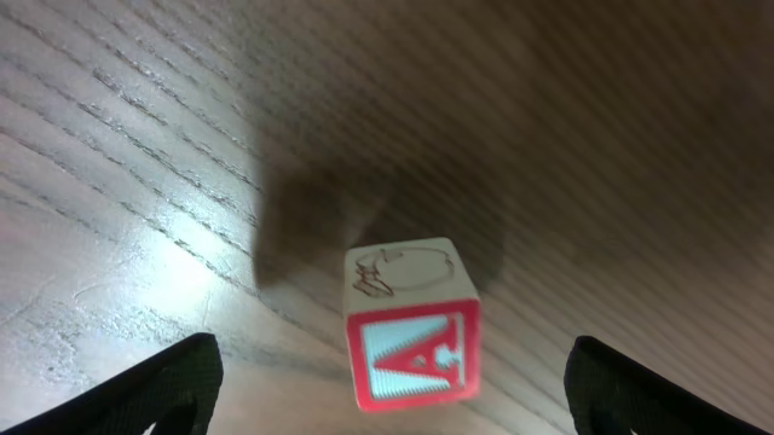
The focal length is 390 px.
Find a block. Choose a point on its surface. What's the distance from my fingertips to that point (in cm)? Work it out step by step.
Where the fingertips would meet: pixel (385, 356), depth: about 9.5 cm
Block: pixel (409, 290), depth: about 9.0 cm
Forward = object depth - fingertip depth = 9.0 - 9.5 = -0.5 cm
Right of the fingertips: about 0.5 cm
Down from the fingertips: about -1.7 cm
Distance = sqrt(forward^2 + right^2 + down^2) = sqrt((-0.5)^2 + 0.5^2 + (-1.7)^2) = 1.8 cm
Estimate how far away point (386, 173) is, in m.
0.104
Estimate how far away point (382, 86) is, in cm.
9.5
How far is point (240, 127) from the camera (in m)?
0.096
